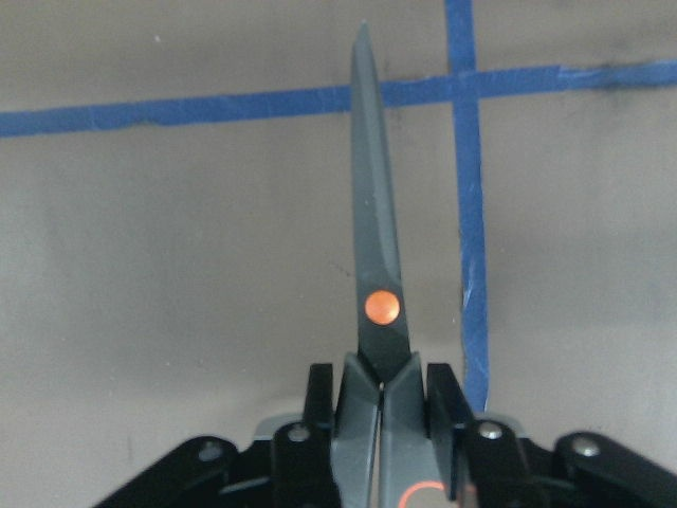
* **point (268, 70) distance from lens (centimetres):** 19.6
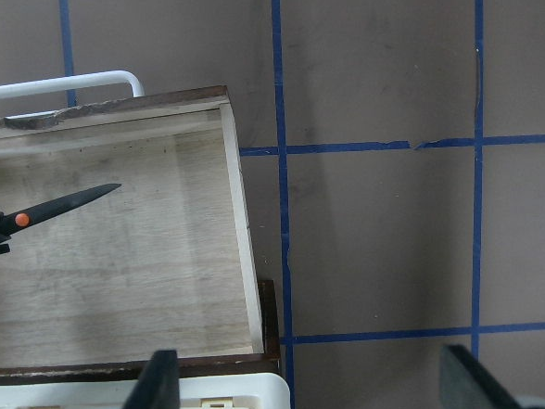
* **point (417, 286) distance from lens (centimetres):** 53.8
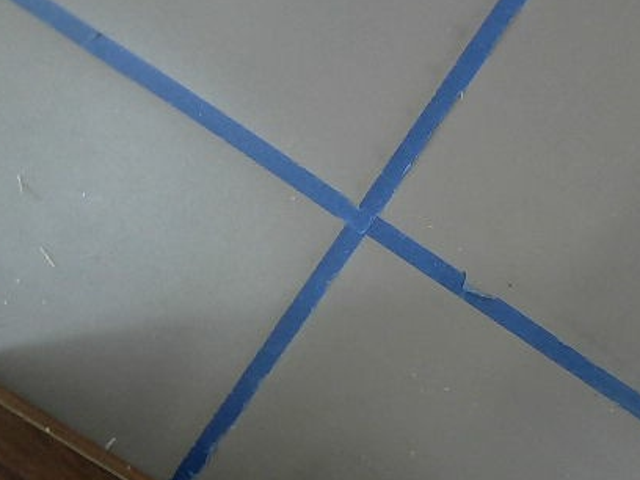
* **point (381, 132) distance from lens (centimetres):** 32.1
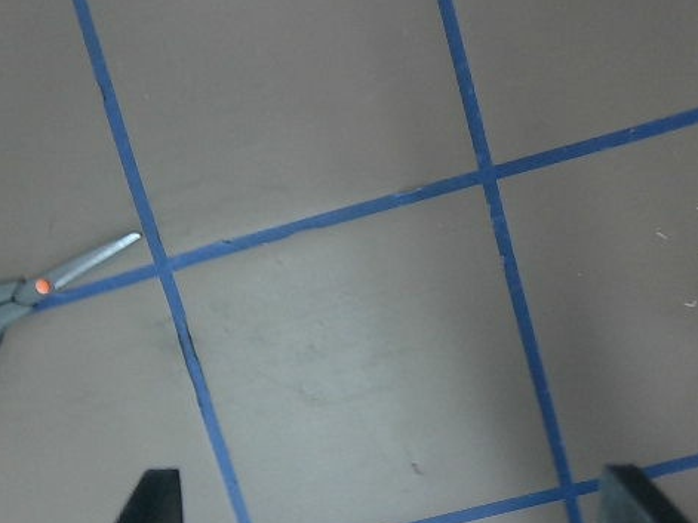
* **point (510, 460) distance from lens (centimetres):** 49.6
